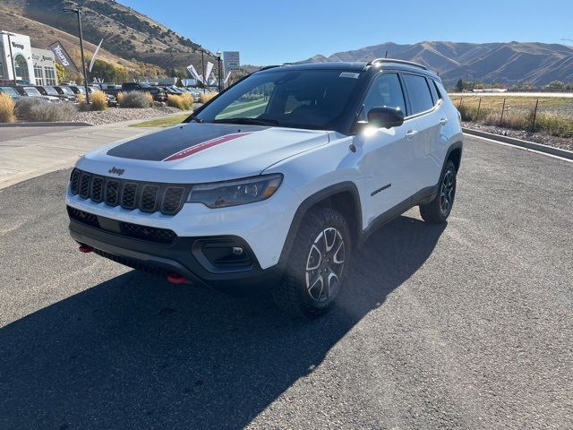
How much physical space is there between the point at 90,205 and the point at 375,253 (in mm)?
2826

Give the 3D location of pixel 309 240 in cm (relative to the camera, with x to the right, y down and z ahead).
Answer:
(15, 17, 297)

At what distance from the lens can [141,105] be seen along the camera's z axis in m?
25.8

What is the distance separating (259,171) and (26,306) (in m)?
2.25

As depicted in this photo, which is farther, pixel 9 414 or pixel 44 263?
pixel 44 263

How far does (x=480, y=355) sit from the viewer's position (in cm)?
293

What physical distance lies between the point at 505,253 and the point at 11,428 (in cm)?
447

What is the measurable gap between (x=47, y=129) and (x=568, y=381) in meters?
16.5

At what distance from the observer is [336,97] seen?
12.2 ft

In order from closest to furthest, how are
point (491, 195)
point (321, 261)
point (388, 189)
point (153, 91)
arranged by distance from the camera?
point (321, 261) → point (388, 189) → point (491, 195) → point (153, 91)

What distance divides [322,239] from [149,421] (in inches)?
61.3

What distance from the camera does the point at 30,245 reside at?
473cm

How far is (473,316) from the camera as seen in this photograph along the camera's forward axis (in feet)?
11.2

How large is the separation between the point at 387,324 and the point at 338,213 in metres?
0.89

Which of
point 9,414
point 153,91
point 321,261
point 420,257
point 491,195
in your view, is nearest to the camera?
point 9,414

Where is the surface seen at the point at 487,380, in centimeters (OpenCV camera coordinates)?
(120, 99, 268)

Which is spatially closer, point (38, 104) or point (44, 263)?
point (44, 263)

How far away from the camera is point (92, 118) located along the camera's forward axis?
19.1 m

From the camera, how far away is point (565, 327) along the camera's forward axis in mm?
3285

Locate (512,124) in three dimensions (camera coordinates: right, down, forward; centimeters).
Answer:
(918, -365, 1825)

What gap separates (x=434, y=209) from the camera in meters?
5.35

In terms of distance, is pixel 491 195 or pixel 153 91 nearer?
pixel 491 195

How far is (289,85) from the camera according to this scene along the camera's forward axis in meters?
4.14
